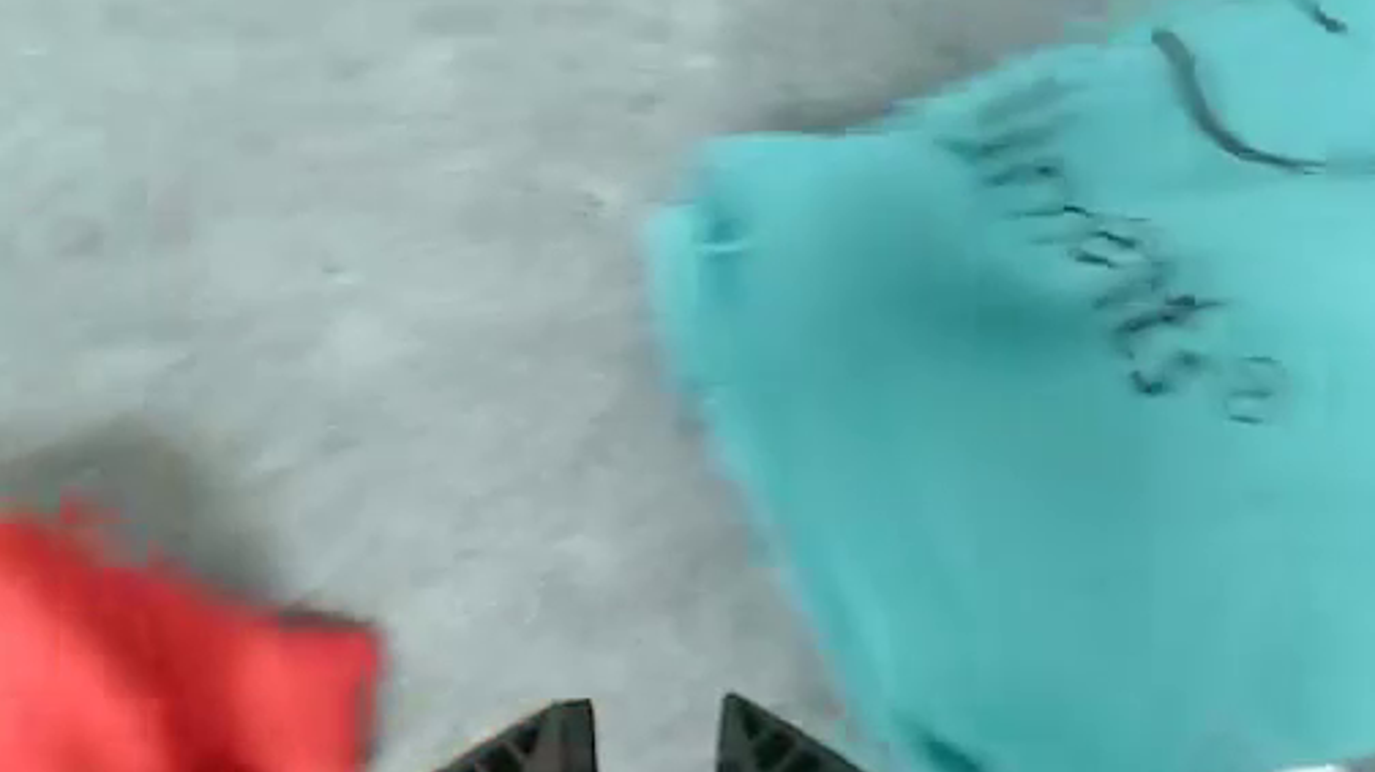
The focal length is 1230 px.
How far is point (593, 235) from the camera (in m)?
0.25
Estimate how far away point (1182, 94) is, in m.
0.24
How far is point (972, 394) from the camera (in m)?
0.24
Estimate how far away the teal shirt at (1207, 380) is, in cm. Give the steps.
True size: about 14.6 cm
Opposite edges: (1076, 43), (1355, 757)
Apparent size = sqrt((1355 - 1076)^2 + (757 - 43)^2) = 767 px
Distance from the camera = focal length * true size / apparent size = 1230 * 14.6 / 767 = 23.4 cm
